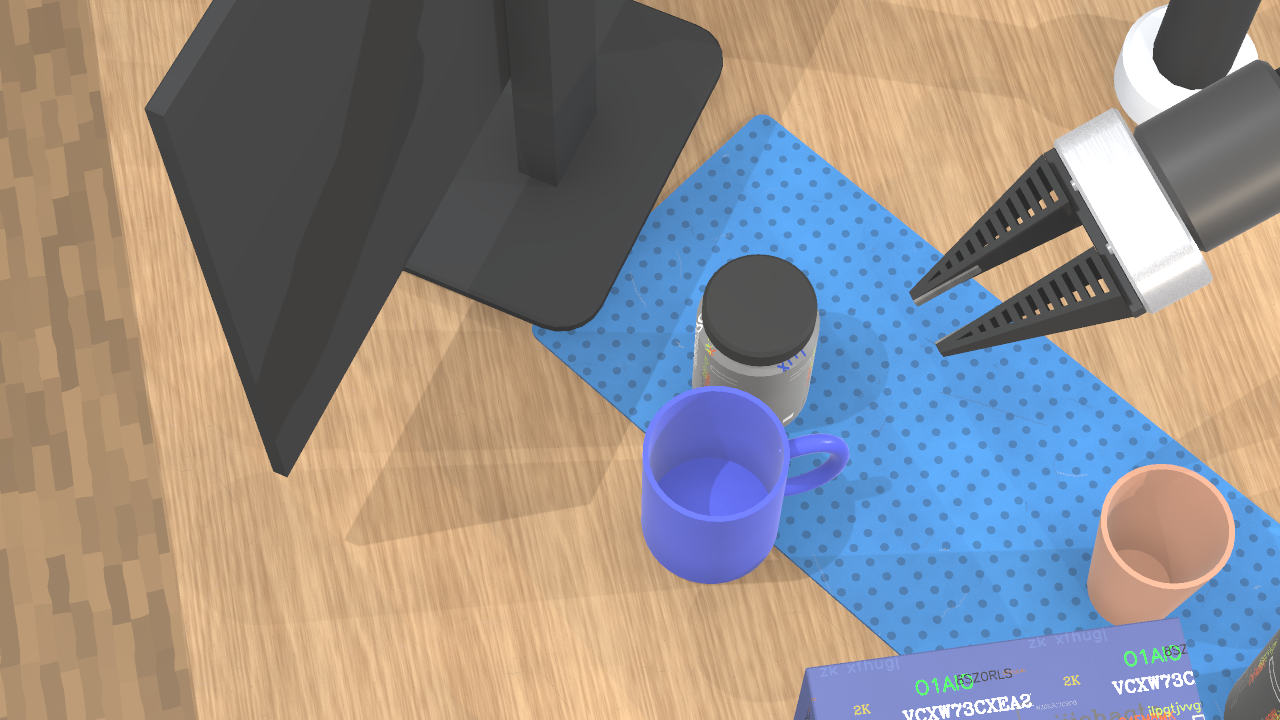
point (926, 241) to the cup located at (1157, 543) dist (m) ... 0.22
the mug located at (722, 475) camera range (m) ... 1.28
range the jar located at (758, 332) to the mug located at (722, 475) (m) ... 0.11
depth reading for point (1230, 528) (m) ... 1.17
